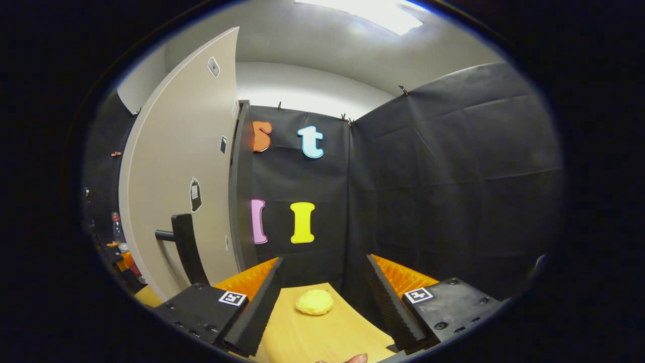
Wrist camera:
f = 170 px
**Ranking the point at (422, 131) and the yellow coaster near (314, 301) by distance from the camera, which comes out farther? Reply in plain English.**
The point at (422, 131), I'd say.

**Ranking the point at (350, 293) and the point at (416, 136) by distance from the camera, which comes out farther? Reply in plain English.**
The point at (350, 293), I'd say.

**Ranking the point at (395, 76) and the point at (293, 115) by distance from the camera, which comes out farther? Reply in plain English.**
The point at (395, 76), I'd say.

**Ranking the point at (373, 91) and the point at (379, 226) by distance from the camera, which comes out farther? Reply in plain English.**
The point at (373, 91), I'd say.

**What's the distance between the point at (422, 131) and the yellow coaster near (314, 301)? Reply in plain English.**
Around 39.3 inches.

